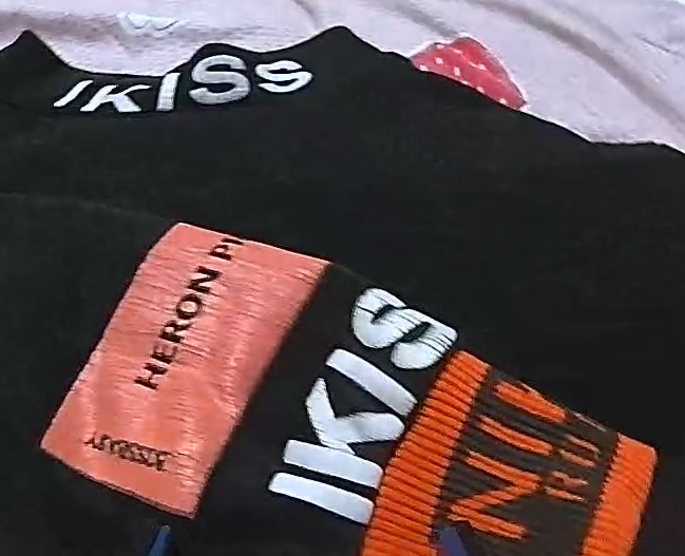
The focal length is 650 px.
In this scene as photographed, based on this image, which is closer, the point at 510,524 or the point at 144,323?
the point at 510,524

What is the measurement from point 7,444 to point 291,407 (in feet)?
0.196

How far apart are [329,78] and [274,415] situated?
5.62 inches

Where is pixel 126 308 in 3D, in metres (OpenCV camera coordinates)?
(-0.049, 0.006, 0.142)

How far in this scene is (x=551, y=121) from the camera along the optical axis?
0.220 meters

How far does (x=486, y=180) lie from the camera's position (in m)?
0.185

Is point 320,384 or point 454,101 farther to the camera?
point 454,101

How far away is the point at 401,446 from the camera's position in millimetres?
119

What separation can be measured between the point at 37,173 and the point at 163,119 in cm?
4.5

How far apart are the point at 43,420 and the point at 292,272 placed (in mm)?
64

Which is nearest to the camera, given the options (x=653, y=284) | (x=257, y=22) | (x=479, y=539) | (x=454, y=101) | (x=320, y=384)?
(x=479, y=539)

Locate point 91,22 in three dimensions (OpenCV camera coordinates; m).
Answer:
(-0.116, -0.125, 0.275)

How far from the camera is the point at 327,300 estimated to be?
142 mm

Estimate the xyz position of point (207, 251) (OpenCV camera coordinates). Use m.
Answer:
(-0.032, -0.007, 0.153)

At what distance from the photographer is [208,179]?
18.4cm

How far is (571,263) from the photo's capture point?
0.529 ft

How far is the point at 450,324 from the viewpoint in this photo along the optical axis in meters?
0.148

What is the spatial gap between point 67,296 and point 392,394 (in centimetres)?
8.0

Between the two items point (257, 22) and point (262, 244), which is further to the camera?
point (257, 22)

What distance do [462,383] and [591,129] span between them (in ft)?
0.496

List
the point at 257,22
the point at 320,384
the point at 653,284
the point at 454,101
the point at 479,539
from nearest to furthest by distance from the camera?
the point at 479,539 → the point at 320,384 → the point at 653,284 → the point at 454,101 → the point at 257,22

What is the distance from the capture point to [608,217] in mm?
174

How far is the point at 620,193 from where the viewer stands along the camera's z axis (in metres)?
0.183
